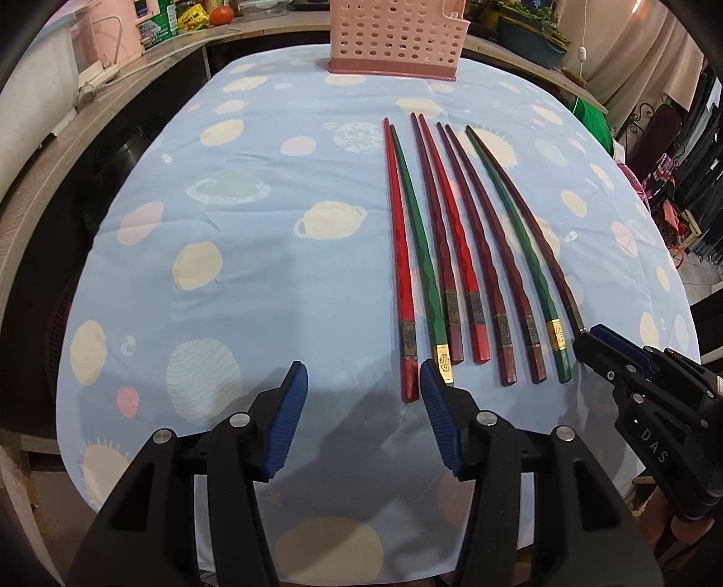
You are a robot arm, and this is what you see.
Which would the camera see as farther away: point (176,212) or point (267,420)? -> Point (176,212).
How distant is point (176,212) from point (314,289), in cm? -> My estimate is 12.8 cm.
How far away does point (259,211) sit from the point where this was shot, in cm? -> Point (259,211) sits about 17.0 cm away.
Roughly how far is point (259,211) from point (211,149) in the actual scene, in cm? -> Straight line: 10.7 cm.
